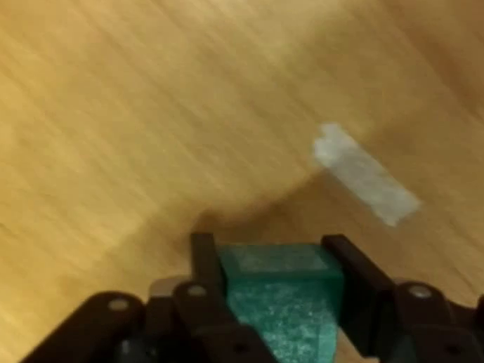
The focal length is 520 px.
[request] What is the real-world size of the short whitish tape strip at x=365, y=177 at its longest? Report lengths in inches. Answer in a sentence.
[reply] The maximum extent of the short whitish tape strip at x=365, y=177 is roughly 1.6 inches.
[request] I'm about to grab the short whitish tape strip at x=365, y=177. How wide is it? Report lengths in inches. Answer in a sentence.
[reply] The real-world width of the short whitish tape strip at x=365, y=177 is close to 0.5 inches.
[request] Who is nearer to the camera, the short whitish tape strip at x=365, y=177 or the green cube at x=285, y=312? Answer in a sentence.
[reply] Of the green cube at x=285, y=312 and the short whitish tape strip at x=365, y=177, the one nearer the lens is the green cube.
